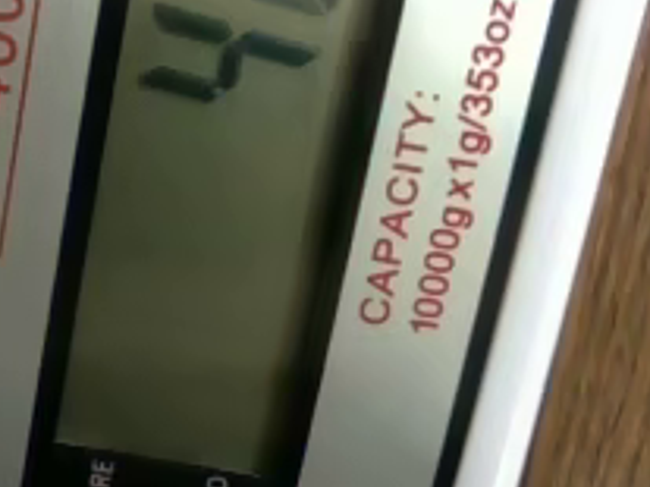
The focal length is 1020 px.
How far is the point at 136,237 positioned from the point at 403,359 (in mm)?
26

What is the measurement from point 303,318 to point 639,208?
0.126 feet

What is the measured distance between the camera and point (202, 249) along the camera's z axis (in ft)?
0.292

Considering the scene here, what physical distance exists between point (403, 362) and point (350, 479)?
12mm

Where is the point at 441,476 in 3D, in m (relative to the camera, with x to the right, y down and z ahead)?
(0.010, 0.021, 0.094)

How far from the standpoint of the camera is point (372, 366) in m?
0.092

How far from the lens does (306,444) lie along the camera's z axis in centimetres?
9.2

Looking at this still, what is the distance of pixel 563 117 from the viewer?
92 millimetres

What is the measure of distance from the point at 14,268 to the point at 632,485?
0.068 metres

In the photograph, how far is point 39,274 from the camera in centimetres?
8.6

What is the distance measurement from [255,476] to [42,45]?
42 millimetres

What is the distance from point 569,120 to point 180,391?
0.133ft

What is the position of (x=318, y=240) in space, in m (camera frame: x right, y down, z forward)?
(-0.001, 0.000, 0.090)

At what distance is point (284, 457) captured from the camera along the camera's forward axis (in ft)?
0.301

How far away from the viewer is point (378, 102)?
0.090 metres

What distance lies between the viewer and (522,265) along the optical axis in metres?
0.093

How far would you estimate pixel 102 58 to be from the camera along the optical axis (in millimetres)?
86

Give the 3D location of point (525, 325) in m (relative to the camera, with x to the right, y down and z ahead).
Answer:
(0.017, 0.007, 0.094)
